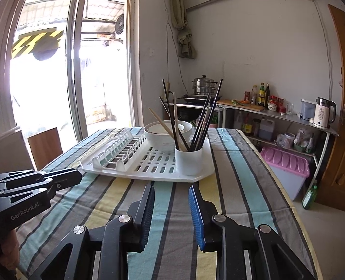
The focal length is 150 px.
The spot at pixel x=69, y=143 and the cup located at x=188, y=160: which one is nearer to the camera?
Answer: The cup located at x=188, y=160 is nearer the lens.
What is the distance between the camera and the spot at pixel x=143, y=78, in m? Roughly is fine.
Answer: 1.51m.
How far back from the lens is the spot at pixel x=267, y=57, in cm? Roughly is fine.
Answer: The camera is 124cm from the spot at pixel x=267, y=57.
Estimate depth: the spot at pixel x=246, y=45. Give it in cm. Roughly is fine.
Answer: I'd estimate 135cm.
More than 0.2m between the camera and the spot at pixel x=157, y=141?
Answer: yes
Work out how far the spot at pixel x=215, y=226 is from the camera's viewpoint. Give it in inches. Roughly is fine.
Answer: Roughly 3in.
